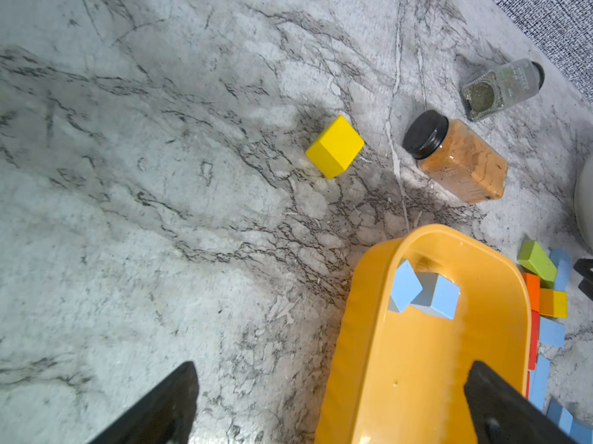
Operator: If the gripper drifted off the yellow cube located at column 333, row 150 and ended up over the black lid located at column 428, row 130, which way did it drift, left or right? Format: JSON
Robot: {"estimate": "right"}
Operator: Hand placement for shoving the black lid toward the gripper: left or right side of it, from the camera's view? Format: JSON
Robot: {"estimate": "right"}
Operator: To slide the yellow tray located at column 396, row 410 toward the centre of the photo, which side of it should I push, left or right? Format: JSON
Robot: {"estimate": "right"}
